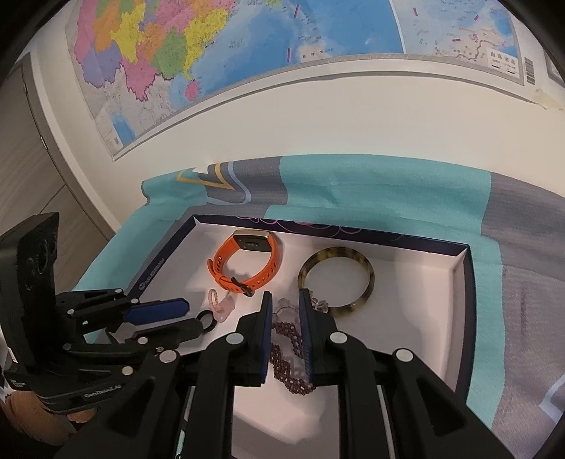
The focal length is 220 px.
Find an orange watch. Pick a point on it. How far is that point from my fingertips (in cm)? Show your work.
Where the fingertips would meet: at (285, 303), depth: about 12.9 cm
Orange watch: at (248, 239), depth: about 20.7 cm
Forward = object depth - fingertip depth = 20.7 - 12.9 = 7.8 cm
Right of the fingertips: about -3.5 cm
Down from the fingertips: about -4.1 cm
Straight-line distance = sqrt(forward^2 + right^2 + down^2) = sqrt(7.8^2 + (-3.5)^2 + (-4.1)^2) = 9.5 cm
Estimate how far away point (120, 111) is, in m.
0.319
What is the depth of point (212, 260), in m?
0.209
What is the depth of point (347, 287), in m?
0.161
